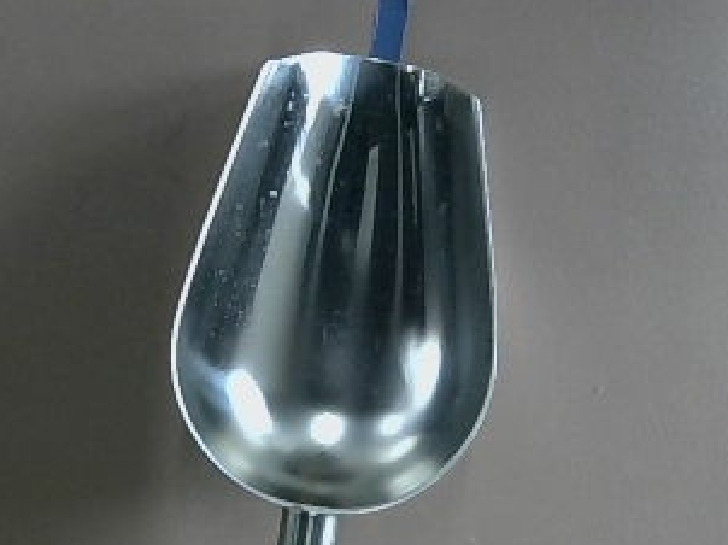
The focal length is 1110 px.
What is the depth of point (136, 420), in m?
0.38
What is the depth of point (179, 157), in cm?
37.7
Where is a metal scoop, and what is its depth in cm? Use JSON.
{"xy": [336, 302], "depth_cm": 34.7}
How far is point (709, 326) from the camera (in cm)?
37.8
